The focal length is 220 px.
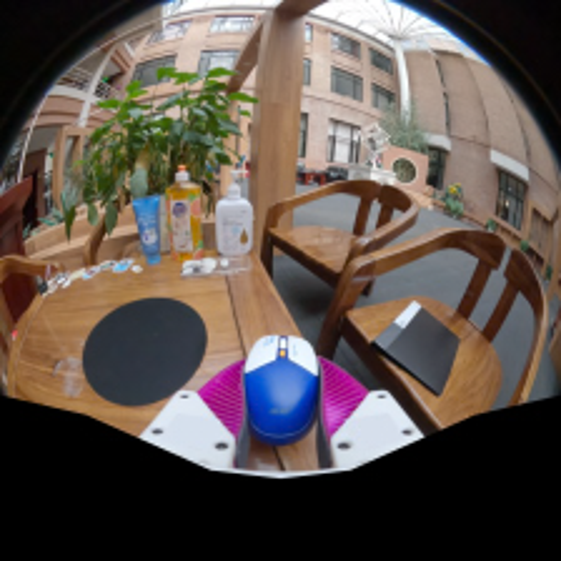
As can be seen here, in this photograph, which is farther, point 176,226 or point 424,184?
point 424,184

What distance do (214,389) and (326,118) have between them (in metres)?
7.521

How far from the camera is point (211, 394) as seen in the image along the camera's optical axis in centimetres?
10.3

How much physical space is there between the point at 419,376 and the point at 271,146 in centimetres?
155.5

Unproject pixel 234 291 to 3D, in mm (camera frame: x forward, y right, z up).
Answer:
(384, -83, -21)

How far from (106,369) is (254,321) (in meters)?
0.236

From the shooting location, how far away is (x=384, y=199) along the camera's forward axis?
109.4cm

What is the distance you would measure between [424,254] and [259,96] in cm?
153.0

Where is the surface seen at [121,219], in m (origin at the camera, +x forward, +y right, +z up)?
(1.413, -1.331, 0.508)

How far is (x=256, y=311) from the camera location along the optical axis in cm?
34.1

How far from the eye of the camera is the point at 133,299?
1.119 ft

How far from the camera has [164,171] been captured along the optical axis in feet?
2.460

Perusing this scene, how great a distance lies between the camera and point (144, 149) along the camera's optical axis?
615mm

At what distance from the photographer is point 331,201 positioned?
166.13 inches

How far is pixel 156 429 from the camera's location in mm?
64

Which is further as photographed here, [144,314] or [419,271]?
[419,271]

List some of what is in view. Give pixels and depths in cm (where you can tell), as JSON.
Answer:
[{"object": "potted plant", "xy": [138, 138], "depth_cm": 56.4}, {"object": "glass", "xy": [71, 376]}]

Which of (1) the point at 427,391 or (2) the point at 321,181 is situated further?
(2) the point at 321,181
